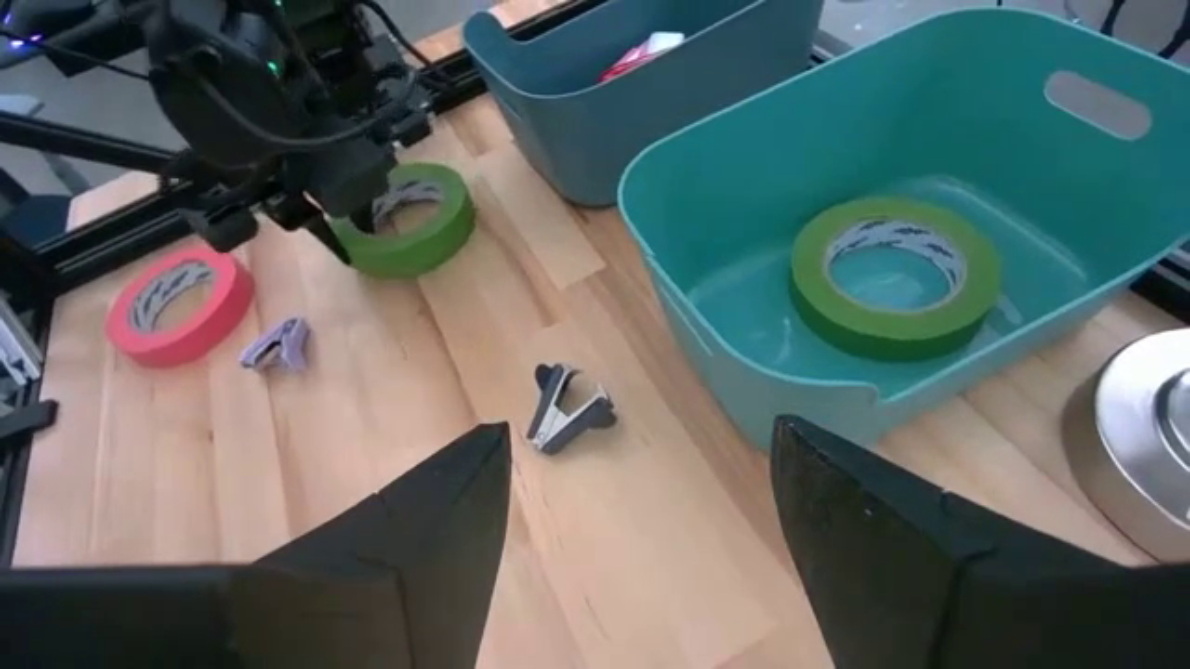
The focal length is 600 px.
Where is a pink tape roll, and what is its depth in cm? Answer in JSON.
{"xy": [192, 268], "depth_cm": 54.7}
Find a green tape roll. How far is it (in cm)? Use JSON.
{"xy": [878, 333], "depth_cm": 35.0}
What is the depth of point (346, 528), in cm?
6.5
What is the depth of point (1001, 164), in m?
0.393
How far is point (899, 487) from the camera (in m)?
0.075
